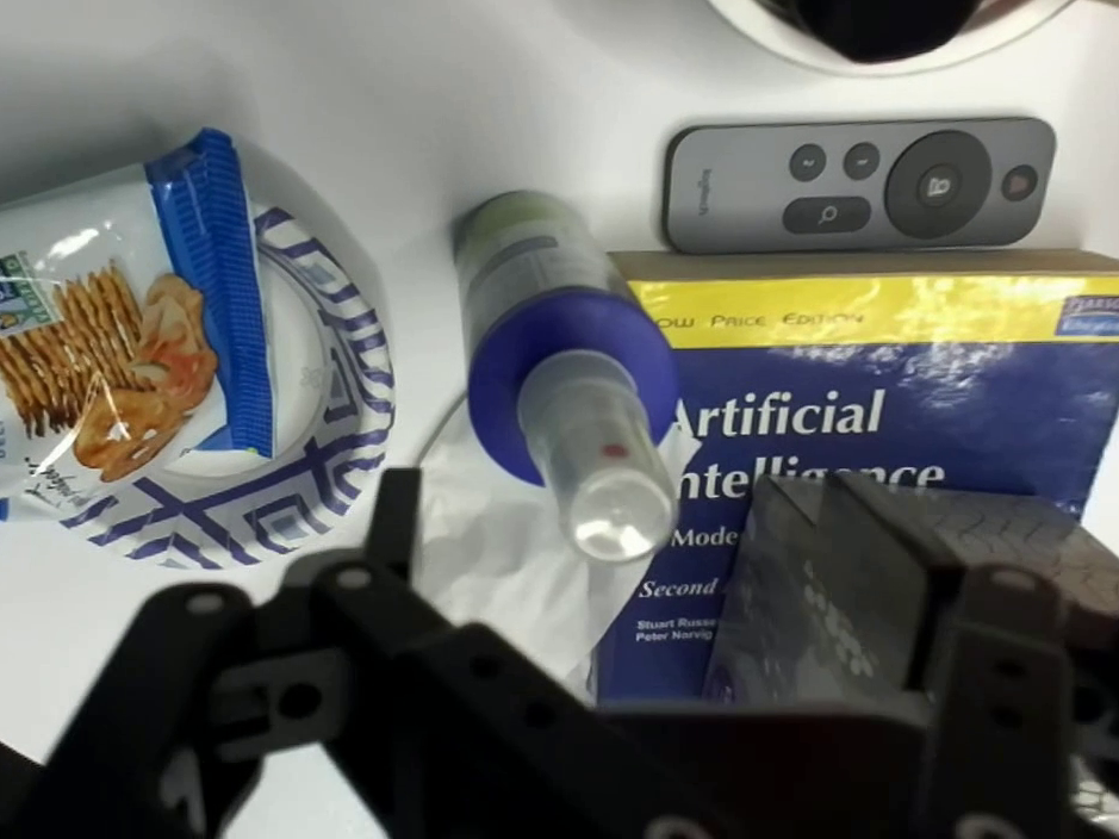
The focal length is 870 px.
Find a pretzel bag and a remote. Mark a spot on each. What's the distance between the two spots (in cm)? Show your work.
Pretzel bag: at (45, 350), depth ≈ 27.3 cm
Remote: at (862, 185), depth ≈ 31.2 cm
Offset across the image ≈ 28.0 cm
Depth offset = 31.2 − 27.3 = 3.9 cm
Total distance = √(offset across the image² + depth offset²) = √(28.0² + 3.9²) = 28.3 cm
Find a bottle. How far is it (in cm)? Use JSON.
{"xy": [563, 327], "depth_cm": 19.5}
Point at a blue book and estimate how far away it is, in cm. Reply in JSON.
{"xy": [893, 373], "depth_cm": 30.6}
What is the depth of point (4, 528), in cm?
37.1
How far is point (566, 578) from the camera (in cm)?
31.5
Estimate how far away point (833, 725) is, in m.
0.094
